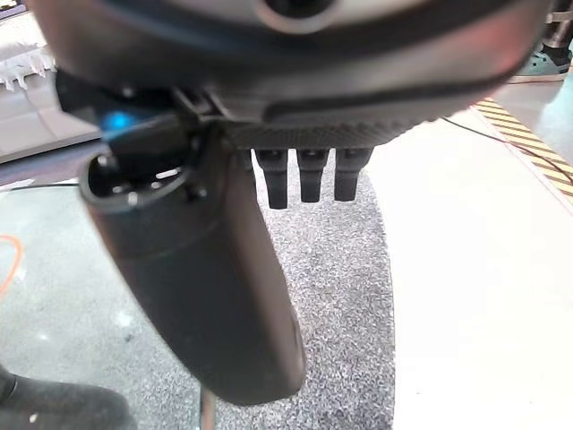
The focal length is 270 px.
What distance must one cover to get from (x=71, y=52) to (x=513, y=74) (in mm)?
78

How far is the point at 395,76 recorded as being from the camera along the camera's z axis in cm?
4.5

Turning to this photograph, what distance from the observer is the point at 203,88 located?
0.152 ft

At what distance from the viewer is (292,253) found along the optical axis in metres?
0.538

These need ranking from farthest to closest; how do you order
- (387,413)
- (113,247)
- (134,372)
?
(134,372) > (387,413) > (113,247)

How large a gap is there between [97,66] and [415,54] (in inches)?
2.05

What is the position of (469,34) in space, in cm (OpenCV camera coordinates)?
(2.9, -2.9, 4.1)

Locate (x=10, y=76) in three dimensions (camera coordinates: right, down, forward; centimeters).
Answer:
(-97.9, -52.5, 93.1)

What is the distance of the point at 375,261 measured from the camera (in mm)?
481

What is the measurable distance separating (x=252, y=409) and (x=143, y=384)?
0.692 feet

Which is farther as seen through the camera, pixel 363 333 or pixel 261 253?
pixel 363 333

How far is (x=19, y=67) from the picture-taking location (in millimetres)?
917

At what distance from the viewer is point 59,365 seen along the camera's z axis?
0.508 m

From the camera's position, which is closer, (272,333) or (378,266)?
(272,333)

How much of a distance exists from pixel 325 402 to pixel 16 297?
798 millimetres

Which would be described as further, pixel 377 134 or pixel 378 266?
pixel 378 266

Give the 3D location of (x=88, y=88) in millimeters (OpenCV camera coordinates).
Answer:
(-35, -24, 48)

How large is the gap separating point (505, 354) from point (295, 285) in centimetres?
30.5

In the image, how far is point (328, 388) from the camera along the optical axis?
0.362 metres

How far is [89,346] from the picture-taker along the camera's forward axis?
1.731 feet

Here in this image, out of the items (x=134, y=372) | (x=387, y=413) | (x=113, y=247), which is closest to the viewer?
(x=113, y=247)

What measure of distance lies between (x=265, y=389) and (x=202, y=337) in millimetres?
26

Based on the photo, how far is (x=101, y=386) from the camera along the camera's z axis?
457 millimetres
